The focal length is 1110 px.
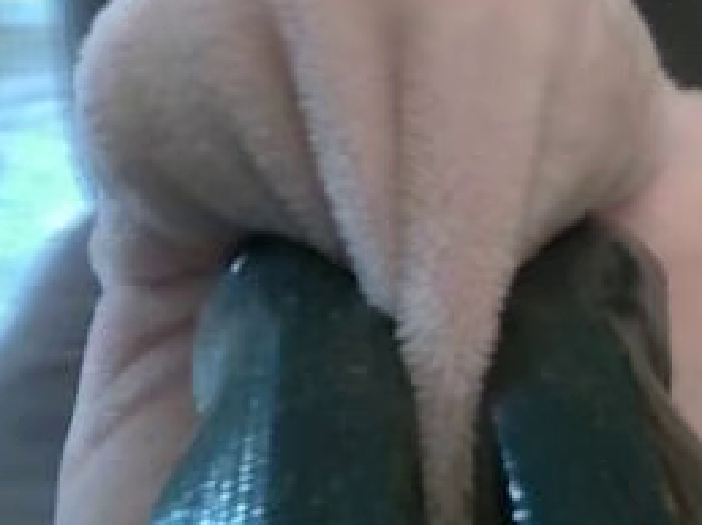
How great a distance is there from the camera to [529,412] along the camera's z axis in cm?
6.4

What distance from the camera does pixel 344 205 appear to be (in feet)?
0.246

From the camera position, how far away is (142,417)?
105 mm

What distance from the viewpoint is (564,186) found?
0.278 feet

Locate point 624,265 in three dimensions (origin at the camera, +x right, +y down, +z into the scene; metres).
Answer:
(0.020, 0.000, 0.081)

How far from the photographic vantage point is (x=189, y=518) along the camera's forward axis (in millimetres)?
61

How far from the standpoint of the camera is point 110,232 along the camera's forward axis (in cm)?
10.0

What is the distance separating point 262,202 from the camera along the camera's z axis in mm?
82

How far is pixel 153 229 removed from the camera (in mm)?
95

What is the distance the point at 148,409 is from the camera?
0.105 m

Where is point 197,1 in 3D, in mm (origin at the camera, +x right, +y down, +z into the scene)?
(-12, -20, 82)

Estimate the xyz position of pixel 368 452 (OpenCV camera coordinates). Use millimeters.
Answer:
(1, 10, 60)
